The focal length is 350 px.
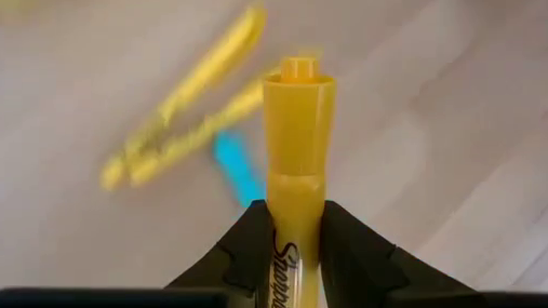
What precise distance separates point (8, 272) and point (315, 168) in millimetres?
178

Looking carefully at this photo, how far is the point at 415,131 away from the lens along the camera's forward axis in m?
0.271

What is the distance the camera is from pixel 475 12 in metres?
0.291

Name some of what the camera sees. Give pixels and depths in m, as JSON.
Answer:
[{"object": "blue marker", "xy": [238, 168], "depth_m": 0.216}, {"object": "yellow marker", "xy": [297, 141], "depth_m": 0.087}]

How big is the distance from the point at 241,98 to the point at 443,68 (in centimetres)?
16.9

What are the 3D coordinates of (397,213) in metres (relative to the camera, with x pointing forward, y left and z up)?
(0.265, -0.090, -0.044)

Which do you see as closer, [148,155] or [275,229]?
[275,229]

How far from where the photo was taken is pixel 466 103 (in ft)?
0.950

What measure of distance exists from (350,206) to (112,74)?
6.93 inches

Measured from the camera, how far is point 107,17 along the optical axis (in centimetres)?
18.7

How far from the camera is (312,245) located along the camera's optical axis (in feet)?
0.279

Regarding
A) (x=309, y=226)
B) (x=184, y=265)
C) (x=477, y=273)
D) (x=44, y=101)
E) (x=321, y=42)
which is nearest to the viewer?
(x=309, y=226)

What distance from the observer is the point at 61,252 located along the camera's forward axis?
0.591 feet

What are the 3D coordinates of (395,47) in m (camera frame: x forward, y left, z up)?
(0.262, -0.088, 0.078)

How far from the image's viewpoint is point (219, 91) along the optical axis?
0.212 m

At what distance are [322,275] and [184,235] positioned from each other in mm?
144

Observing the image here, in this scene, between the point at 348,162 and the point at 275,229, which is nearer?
the point at 275,229

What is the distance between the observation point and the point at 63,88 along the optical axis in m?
0.179
